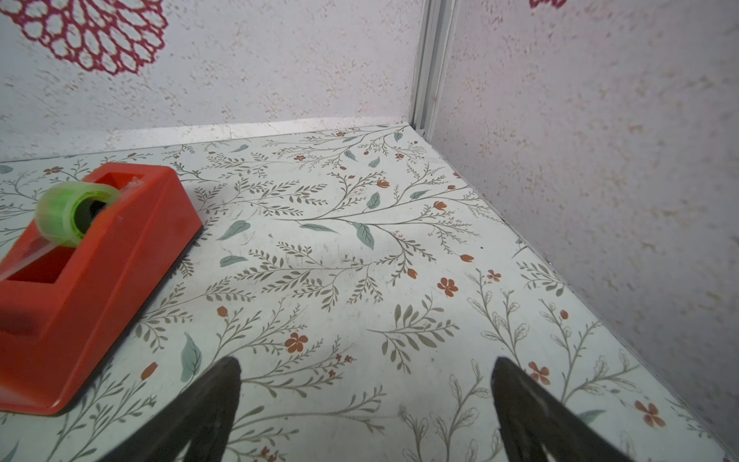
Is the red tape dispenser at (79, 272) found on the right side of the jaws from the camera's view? no
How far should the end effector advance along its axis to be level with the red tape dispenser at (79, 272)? About 6.2cm, forward only.
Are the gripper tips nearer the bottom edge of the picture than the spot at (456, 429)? No.
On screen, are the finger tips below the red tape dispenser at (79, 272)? Yes.
